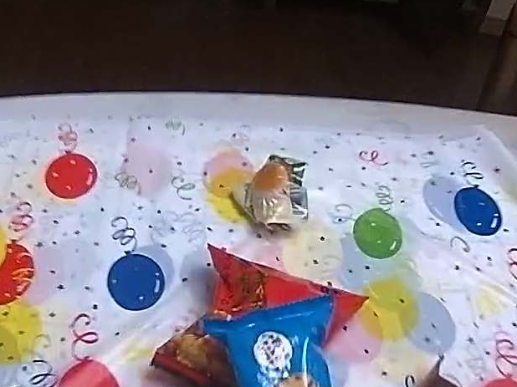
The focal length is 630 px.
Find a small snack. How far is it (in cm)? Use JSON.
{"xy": [273, 199], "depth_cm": 42.8}
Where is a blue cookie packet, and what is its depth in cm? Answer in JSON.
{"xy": [273, 346], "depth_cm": 30.5}
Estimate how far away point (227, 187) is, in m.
0.470
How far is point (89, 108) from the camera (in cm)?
51.0
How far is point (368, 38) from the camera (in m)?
1.909
